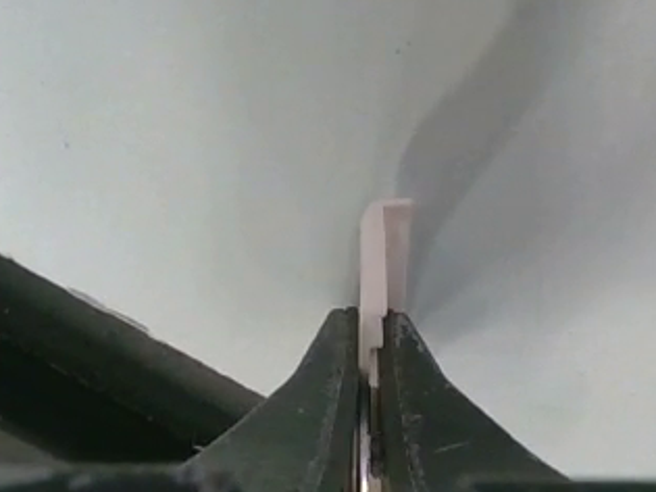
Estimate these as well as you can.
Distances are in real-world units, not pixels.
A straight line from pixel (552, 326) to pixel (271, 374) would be 0.057 metres long.
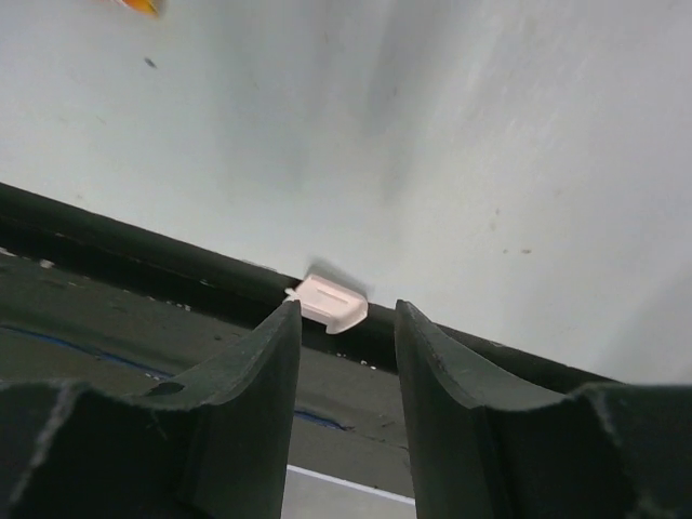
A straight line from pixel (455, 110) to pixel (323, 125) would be 0.052 metres long.
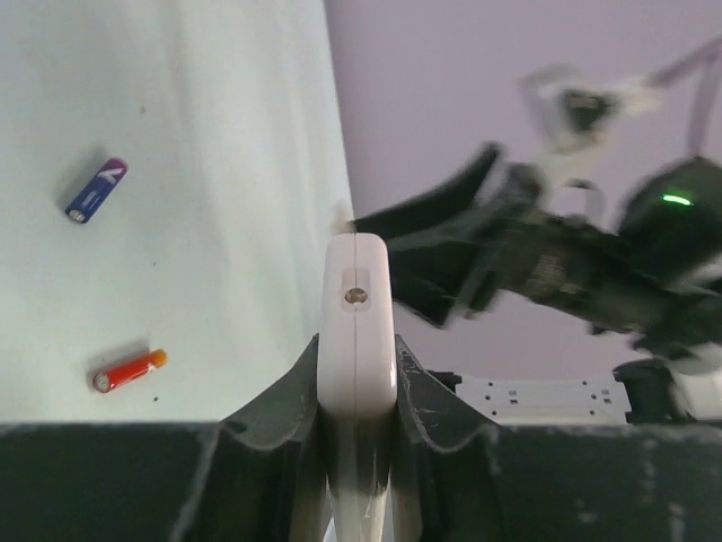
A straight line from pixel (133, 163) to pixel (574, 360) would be 0.786 metres long.
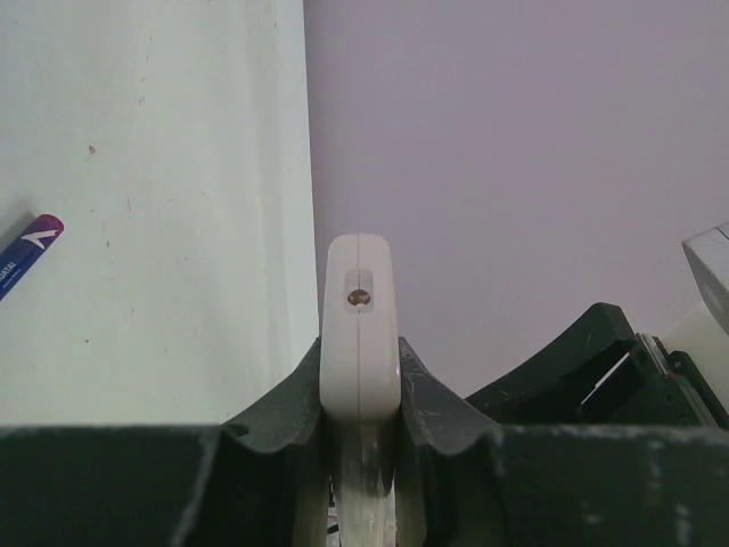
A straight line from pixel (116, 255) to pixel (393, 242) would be 0.600 metres long.
